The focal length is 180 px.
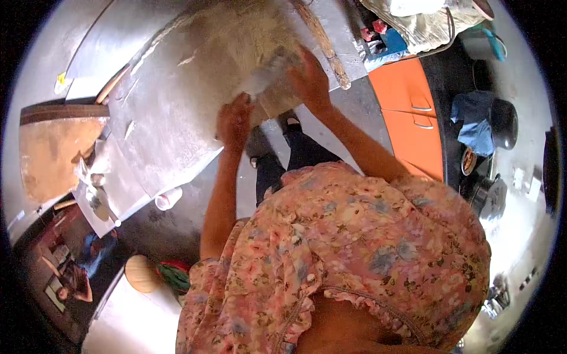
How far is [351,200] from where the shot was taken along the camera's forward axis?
253mm

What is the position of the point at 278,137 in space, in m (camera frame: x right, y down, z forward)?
(-0.023, -0.276, 1.341)

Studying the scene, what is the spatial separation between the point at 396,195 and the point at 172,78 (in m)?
0.649

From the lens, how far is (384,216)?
7.94 inches

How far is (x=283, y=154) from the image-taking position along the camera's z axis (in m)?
1.368

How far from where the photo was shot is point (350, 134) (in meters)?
0.348

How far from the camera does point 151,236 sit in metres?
1.826

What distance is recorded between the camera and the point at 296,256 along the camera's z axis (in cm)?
19.0

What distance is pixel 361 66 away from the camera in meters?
0.444

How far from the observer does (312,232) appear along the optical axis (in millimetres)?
219

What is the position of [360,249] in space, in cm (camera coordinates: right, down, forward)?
(9.1, 8.6, 18.2)

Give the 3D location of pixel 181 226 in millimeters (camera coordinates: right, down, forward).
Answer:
(-1103, 574, 1729)

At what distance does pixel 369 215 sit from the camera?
0.690 ft
